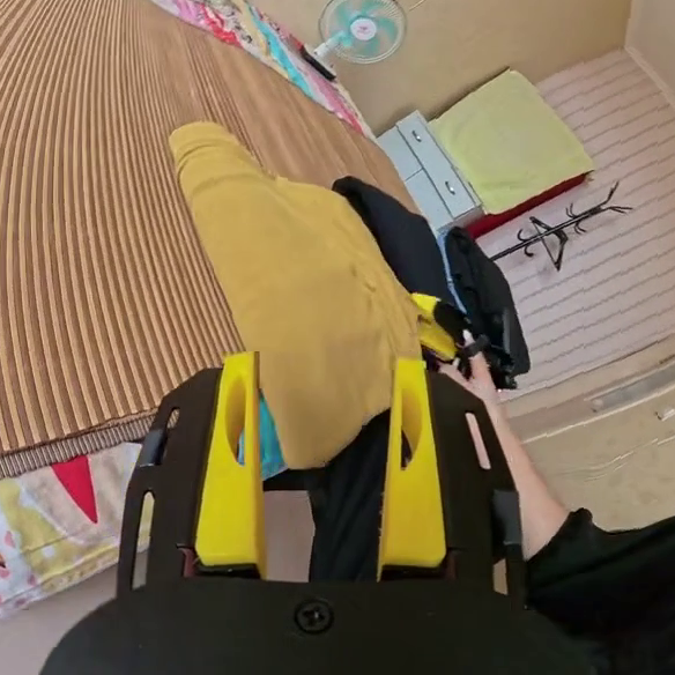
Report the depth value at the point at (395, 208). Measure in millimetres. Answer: About 876mm from the camera.
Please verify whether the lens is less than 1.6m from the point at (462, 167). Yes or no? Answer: no
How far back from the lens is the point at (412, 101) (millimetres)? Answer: The depth is 2946mm.
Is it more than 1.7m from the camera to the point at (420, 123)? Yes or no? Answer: yes
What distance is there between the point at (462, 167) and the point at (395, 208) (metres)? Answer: Around 2.904m, point to point.
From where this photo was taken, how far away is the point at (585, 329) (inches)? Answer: It's about 119.3in away.
